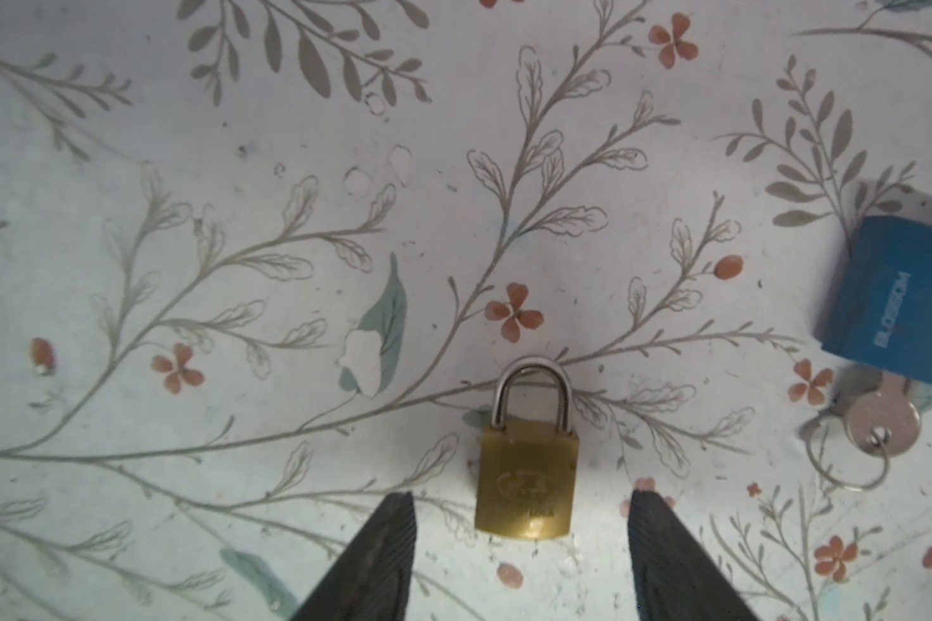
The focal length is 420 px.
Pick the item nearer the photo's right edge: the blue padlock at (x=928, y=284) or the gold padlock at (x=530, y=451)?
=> The blue padlock.
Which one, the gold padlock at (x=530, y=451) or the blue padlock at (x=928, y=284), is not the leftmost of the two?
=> The blue padlock.
